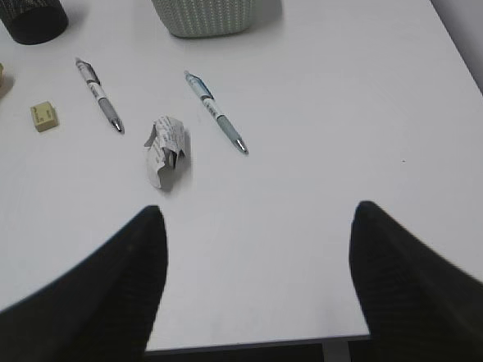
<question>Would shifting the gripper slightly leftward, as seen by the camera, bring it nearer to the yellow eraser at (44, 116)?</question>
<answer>yes</answer>
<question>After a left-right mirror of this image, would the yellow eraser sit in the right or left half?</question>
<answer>right</answer>
